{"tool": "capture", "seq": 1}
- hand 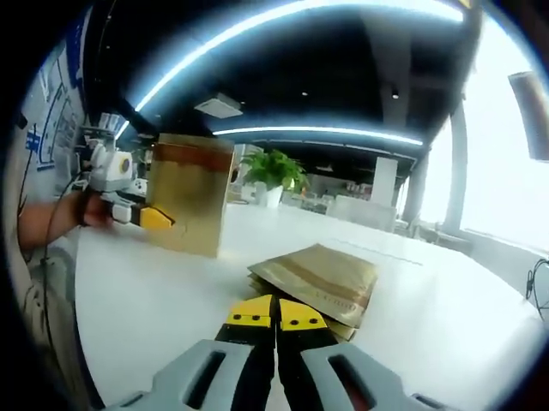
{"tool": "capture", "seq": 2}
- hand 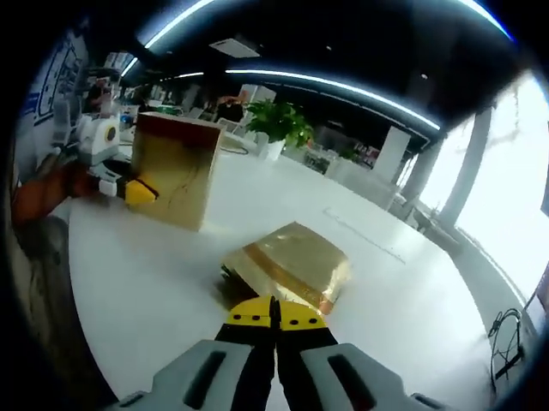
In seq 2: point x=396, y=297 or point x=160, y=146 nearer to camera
Should be point x=160, y=146.
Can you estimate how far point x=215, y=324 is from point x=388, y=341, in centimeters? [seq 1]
About 15.7 cm, straight-line.
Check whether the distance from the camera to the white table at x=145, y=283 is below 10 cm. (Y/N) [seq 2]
N
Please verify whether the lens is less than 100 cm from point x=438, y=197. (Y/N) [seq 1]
N
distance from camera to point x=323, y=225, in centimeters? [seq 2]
Close to 44.1 cm.
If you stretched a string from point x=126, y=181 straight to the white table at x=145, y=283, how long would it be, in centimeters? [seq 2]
approx 14.6 cm
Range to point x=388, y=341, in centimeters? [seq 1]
Approximately 11.7 cm.
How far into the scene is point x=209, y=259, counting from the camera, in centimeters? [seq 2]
21.3 cm.
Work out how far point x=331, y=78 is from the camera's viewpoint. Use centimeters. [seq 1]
I'd say 228.7 cm.
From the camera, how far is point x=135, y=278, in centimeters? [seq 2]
Close to 13.7 cm.
